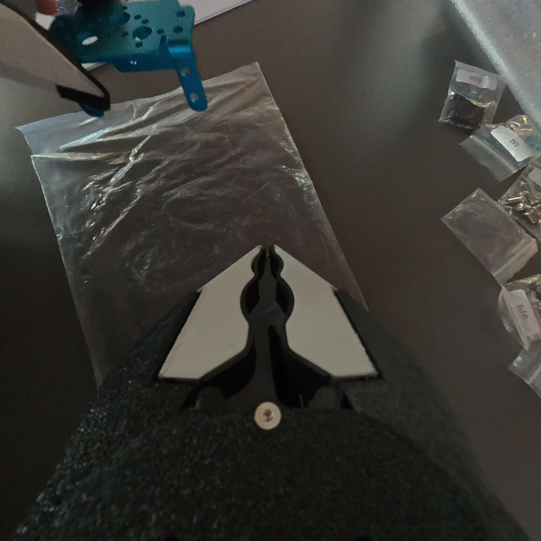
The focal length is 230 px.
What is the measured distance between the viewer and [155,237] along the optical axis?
0.509 feet

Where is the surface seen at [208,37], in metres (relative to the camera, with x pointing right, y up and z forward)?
(-0.050, 0.186, 0.181)

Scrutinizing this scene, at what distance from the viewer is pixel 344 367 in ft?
0.22

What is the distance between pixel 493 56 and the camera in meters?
0.18

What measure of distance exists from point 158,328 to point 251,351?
0.111ft

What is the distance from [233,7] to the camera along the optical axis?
0.607ft

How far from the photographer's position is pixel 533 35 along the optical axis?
0.605ft

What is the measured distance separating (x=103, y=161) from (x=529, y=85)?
32.8 centimetres

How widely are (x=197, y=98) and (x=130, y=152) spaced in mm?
91

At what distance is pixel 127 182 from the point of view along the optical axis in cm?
16.0

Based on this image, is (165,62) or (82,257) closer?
(165,62)

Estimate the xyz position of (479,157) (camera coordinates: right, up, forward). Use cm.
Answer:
(15.6, 8.4, 16.9)

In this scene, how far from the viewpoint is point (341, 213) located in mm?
162

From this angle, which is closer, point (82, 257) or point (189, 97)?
point (189, 97)

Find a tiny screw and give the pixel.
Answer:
(268, 254)

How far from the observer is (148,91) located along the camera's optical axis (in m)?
0.17

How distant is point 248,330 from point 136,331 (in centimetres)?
10.6
